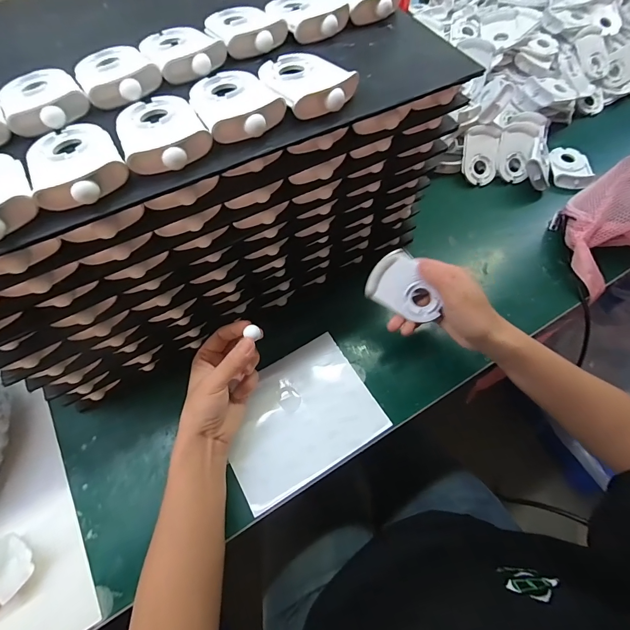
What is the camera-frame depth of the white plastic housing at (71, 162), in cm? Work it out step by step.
Opposite edges: (34, 196), (124, 162)
True size parallel to the image plane ~ 6.6 cm
Size in pixels = sqrt((124 - 34)**2 + (196 - 162)**2) = 96 px
Focal length ~ 360 px
Depth = focal length * true size / size in pixels = 360 * 6.6 / 96 = 24.8 cm
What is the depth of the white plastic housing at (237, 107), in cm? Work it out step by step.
Opposite edges: (213, 139), (279, 95)
True size parallel to the image plane ~ 6.0 cm
Size in pixels = sqrt((279 - 213)**2 + (139 - 95)**2) = 79 px
Depth = focal length * true size / size in pixels = 360 * 6.0 / 79 = 27.3 cm
